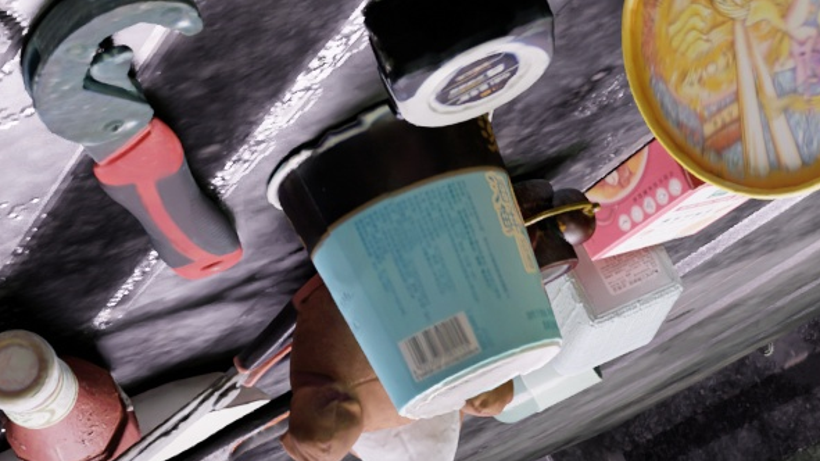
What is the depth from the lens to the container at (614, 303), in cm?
93.9
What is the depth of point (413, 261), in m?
0.516
